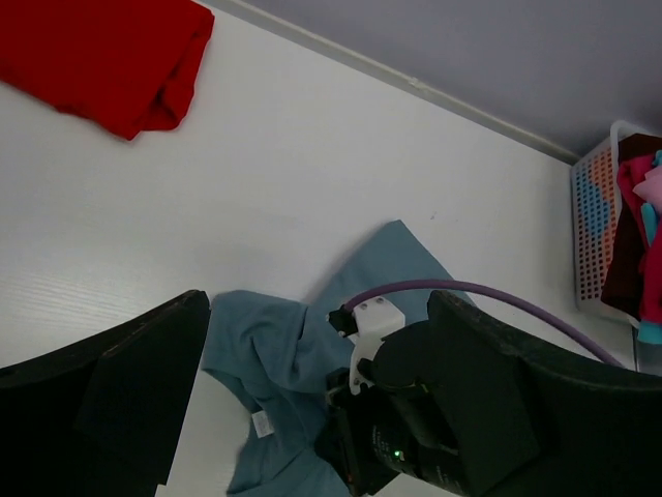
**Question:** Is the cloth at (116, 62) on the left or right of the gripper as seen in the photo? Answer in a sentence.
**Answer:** To bring the tool in line with the cloth at (116, 62), nudge it left.

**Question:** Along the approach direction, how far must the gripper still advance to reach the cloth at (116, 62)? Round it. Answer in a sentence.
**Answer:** Along the gripper's pointing direction, the cloth at (116, 62) lies ahead of the fingertips by 34 cm.

